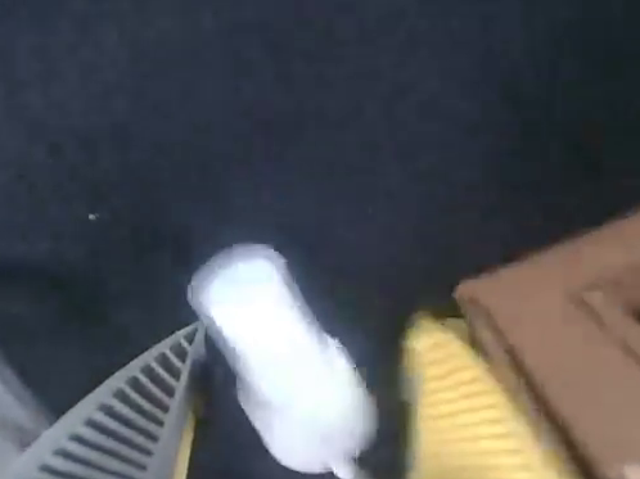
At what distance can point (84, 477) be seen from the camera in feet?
0.273

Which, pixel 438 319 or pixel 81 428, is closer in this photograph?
pixel 81 428

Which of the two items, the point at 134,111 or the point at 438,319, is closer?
the point at 134,111

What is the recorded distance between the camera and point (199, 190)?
0.105m

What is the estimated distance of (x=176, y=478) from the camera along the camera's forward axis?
97 millimetres

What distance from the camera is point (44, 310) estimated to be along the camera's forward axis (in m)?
0.114

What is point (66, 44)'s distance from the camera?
93mm

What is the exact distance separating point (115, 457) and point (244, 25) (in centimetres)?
7.1

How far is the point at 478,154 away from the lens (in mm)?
106

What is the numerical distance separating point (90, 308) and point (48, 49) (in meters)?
0.050

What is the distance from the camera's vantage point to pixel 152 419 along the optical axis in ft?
0.321

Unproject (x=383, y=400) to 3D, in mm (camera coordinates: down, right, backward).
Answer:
(36, 14, -131)

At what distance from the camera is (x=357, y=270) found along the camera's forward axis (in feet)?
0.376

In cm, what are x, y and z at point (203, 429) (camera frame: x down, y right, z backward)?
(4.3, -2.6, -13.0)

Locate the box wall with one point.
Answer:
[604,329]

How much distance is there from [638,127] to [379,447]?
0.278ft

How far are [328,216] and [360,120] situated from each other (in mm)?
19

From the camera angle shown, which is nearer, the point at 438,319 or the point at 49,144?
the point at 49,144
